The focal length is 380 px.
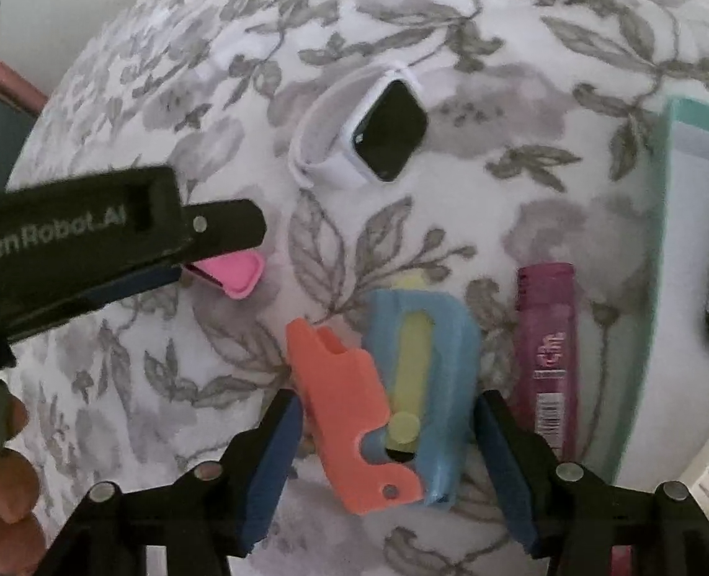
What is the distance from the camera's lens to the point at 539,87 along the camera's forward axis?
0.136m

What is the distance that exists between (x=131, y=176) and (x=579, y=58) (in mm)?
182

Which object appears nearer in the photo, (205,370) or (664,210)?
(664,210)

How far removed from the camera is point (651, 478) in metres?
0.086

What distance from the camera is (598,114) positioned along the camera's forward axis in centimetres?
12.3

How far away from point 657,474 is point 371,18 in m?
0.259

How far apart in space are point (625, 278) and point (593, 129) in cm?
6.3

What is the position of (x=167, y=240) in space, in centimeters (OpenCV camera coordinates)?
(-3.9, -1.0, 7.3)

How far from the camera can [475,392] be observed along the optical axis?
11.3cm

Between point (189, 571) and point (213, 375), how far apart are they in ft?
0.399

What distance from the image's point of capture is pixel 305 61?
0.635 ft

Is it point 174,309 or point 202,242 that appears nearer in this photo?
point 202,242

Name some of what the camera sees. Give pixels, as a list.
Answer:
- teal tray (665, 258)
- pink band (237, 274)

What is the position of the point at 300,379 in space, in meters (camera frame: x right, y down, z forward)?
(-0.018, 0.030, 0.122)

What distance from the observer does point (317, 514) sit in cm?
13.0

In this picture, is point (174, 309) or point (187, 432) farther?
point (174, 309)

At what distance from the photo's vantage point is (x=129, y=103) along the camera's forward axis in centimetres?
28.2

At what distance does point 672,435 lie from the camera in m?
0.087
